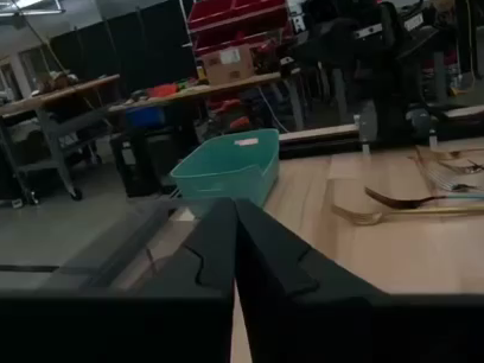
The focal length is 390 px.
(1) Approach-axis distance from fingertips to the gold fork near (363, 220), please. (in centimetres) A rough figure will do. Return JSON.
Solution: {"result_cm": 33}
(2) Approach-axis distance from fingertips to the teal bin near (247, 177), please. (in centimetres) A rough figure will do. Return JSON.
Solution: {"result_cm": 38}
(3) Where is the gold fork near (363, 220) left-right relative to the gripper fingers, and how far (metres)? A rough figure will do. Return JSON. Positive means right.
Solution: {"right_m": 0.19}
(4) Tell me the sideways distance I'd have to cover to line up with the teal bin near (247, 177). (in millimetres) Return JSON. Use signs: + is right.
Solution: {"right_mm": 47}
